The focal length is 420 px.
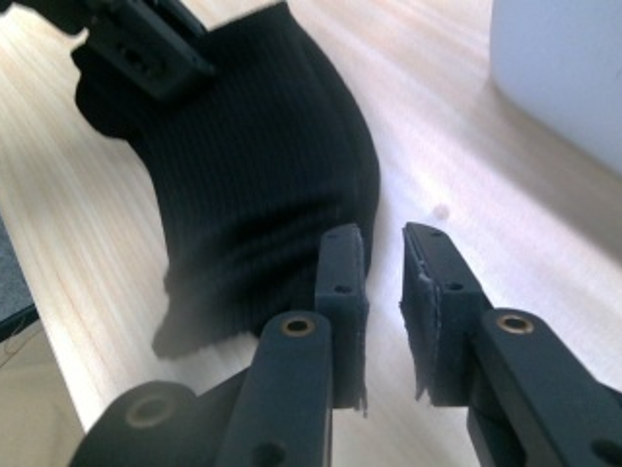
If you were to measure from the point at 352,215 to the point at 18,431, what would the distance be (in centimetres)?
25.2

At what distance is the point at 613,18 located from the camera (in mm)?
110

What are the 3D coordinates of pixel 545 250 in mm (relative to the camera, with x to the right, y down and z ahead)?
(84, 6, 145)

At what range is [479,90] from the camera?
0.591 ft

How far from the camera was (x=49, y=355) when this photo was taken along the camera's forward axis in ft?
0.946

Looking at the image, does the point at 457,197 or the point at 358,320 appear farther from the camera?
the point at 457,197

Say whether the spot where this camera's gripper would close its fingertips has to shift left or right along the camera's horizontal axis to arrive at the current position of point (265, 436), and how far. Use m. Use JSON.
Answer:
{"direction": "left", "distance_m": 0.023}

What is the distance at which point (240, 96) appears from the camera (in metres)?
0.168

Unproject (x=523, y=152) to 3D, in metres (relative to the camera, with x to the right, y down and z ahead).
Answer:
(0.085, -0.032, 0.163)

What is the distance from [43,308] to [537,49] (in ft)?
0.728

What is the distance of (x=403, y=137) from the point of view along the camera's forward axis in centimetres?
18.0

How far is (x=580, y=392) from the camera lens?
0.052 m

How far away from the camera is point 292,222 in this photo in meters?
0.159

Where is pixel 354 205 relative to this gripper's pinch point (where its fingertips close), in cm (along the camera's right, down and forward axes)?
(-0.1, -1.9, 4.9)

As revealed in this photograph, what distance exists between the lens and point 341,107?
17.6cm

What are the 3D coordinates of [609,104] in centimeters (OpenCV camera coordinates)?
(9.8, -4.2, 13.0)

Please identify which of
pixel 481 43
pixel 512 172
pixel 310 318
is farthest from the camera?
pixel 481 43

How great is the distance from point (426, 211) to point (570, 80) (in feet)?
0.219

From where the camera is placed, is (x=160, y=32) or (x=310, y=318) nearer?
(x=310, y=318)

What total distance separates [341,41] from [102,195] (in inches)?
5.49

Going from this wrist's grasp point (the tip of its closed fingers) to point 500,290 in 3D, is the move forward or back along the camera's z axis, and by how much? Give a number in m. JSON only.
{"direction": "forward", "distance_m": 0.032}

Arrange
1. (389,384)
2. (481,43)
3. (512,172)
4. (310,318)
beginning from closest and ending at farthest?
1. (310,318)
2. (389,384)
3. (512,172)
4. (481,43)

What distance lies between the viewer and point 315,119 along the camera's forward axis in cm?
16.7

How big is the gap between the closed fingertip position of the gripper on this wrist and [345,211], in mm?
51

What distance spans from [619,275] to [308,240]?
4.26 inches

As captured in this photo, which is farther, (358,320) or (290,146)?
(290,146)

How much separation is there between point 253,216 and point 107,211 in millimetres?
86
